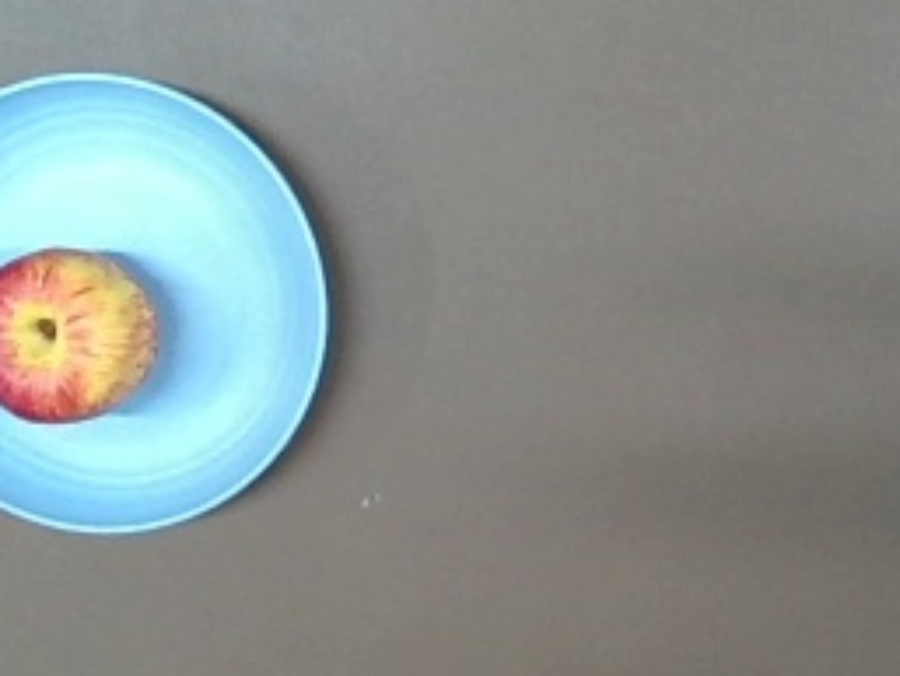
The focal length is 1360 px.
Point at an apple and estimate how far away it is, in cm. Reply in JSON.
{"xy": [61, 341], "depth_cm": 54.5}
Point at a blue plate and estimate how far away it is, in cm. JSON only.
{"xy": [113, 166], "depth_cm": 59.1}
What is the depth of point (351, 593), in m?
0.627
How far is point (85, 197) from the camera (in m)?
0.593
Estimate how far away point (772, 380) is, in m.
0.610
